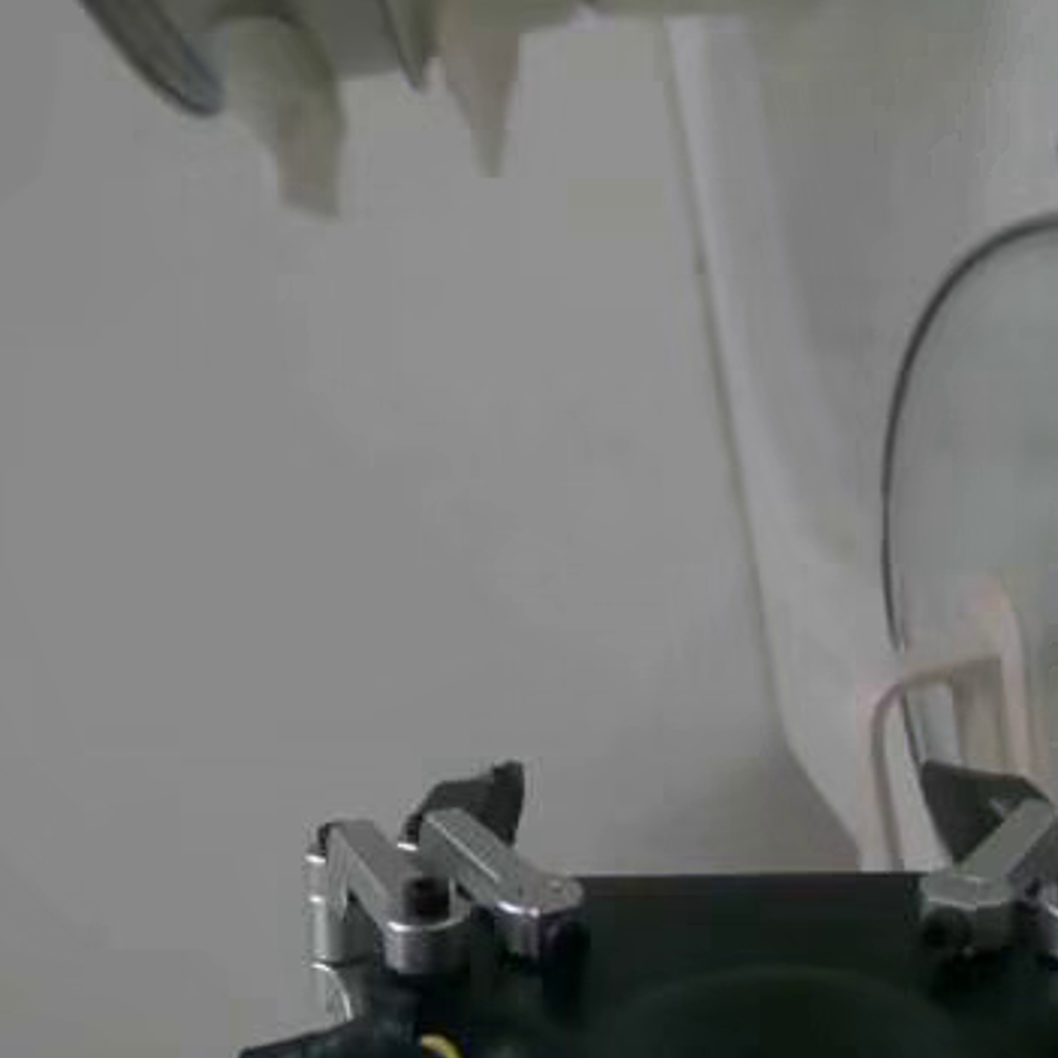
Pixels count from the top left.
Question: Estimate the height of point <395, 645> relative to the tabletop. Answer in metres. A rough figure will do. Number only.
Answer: 0.24

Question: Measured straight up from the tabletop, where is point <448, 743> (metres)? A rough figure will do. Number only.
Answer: 0.22

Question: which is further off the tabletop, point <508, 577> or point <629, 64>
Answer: point <508, 577>

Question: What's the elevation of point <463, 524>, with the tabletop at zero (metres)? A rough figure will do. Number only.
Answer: 0.18

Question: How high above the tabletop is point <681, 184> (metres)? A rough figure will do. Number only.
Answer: 0.00

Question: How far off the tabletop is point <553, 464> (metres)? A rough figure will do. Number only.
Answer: 0.12

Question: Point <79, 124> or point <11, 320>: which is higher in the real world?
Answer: point <11, 320>

